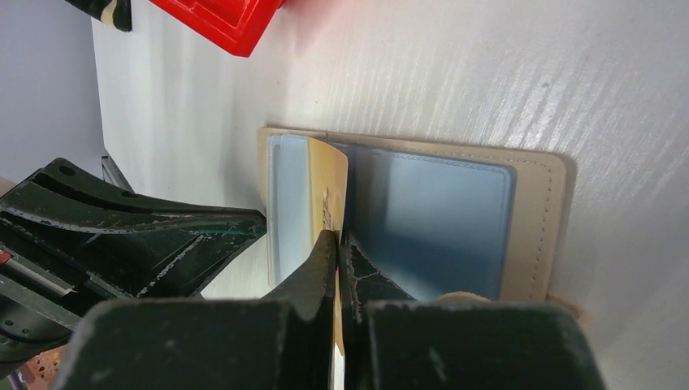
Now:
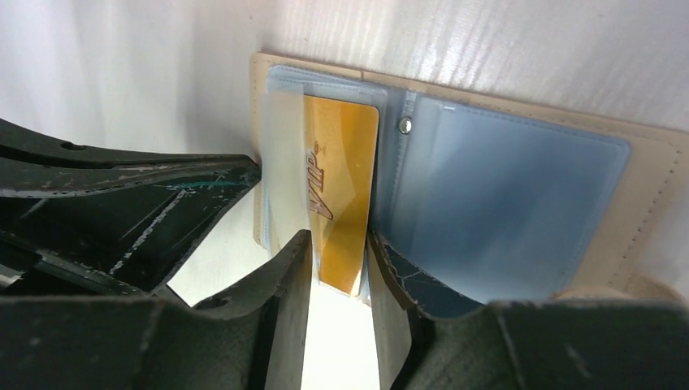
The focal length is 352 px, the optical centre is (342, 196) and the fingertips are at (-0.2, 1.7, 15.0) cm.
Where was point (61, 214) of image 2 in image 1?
[109, 246]
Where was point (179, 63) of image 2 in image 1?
[220, 131]
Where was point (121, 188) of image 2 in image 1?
[152, 230]
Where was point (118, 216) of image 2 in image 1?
[150, 251]
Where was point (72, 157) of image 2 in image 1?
[126, 203]
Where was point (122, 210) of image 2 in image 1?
[153, 247]
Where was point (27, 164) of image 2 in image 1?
[92, 207]
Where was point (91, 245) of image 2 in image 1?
[127, 272]
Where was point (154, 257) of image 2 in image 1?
[175, 287]
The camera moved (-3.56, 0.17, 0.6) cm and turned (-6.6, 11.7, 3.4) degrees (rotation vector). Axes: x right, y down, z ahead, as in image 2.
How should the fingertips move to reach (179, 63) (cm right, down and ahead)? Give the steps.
Same point in image 1: (220, 131)
Lens distortion: small
Without the rotation = (220, 131) rotated by (6.6, -11.7, -3.4) degrees = (121, 89)
Parallax in x = 121 - 179 = -58 px
Pixels from centre = 121 - 342 = -221 px
Depth = (focal length * move right - pixels from centre * move ahead) / parallax = (352 * (-3.56) - (-221) * 0.6) / (-58) = (-1253.12 - (-132.6)) / (-58) = -1120.52 / (-58) = 19.3 cm
Right of the camera = (x - centre x) * depth / focal length = (179 - 342) * 19.3 / 352 = -8.9 cm
Down from the camera = (y - centre y) * depth / focal length = (63 - 196) * 19.3 / 352 = -7.3 cm
Offset = (right, down, depth) - fingertips = (-8.9, -7.3, 19.3) - (-0.2, 1.7, 15.0) = (-8.7, -9.0, 4.3) cm
If I closed now, would that point be between the fingertips? no
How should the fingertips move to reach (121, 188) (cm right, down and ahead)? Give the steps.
Same point in image 1: (152, 230)
Lens distortion: small
Without the rotation = (152, 230) rotated by (6.6, -11.7, -3.4) degrees = (50, 206)
Parallax in x = 50 - 121 = -71 px
Pixels from centre = 50 - 342 = -292 px
Depth = (focal length * move right - pixels from centre * move ahead) / parallax = (352 * (-3.56) - (-292) * 0.6) / (-71) = (-1253.12 - (-175.2)) / (-71) = -1077.92 / (-71) = 15.2 cm
Right of the camera = (x - centre x) * depth / focal length = (121 - 342) * 15.2 / 352 = -9.5 cm
Down from the camera = (y - centre y) * depth / focal length = (188 - 196) * 15.2 / 352 = -0.3 cm
Offset = (right, down, depth) - fingertips = (-9.5, -0.3, 15.2) - (-0.2, 1.7, 15.0) = (-9.3, -2.0, 0.2) cm
If I closed now, would that point be between the fingertips? no
